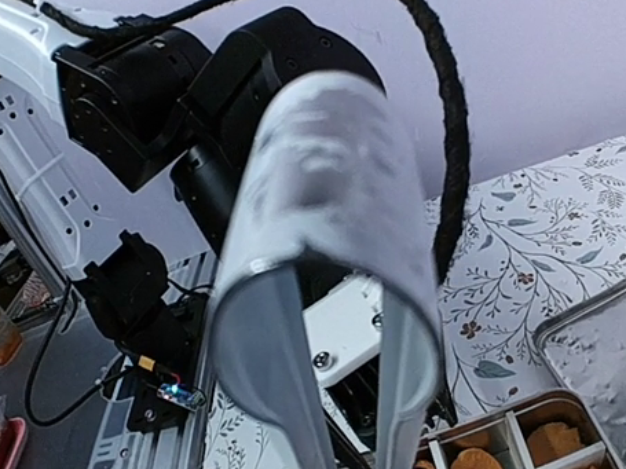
Let me know how far beyond the spot at pixel column 570, row 395 the spot at pixel column 573, row 299 sits along the viewing direction. I need it in centimetres.
11.8 cm
Let me know how far beyond the spot at pixel column 121, row 312 the spot at pixel column 476, row 134 sits along the viewing direction. I need it in centimetres.
19.4 cm
Let me know how far beyond the spot at pixel column 58, row 256 the spot at pixel column 73, row 396 sits along the viewing direction. I need it in centimetres.
11.4 cm
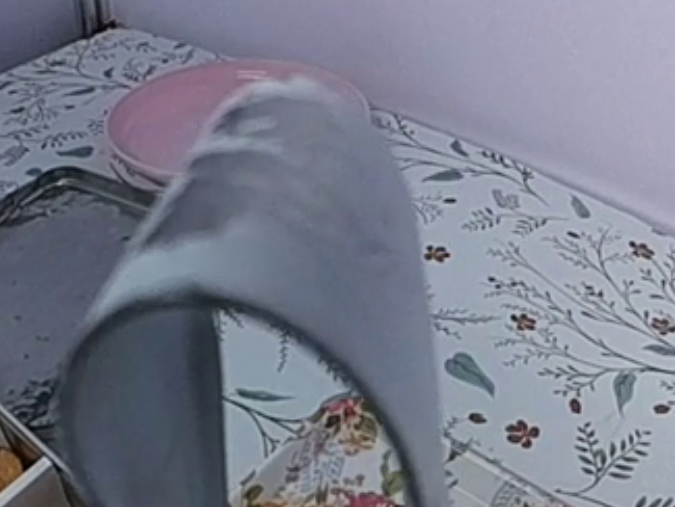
Let me know how far beyond the spot at pixel column 304, row 387 the spot at pixel column 179, row 11 sits along the viewing direction. I need it in centimetres.
37.0 cm
Let me know how far beyond the spot at pixel column 25, row 375 the spot at pixel column 619, row 188 sits along the viewing direction. I need it in centimetres.
17.3 cm
